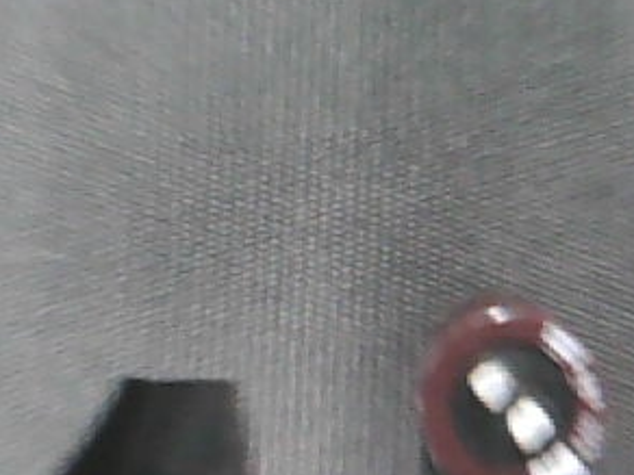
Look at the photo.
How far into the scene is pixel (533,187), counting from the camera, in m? Around 0.195 m.
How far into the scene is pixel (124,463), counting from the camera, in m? Around 0.095 m.
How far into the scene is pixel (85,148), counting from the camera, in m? Around 0.201 m.
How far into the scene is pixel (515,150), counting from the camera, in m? Around 0.195 m.
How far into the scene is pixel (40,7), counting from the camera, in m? Around 0.202 m.
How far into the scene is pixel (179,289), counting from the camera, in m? Around 0.201 m.
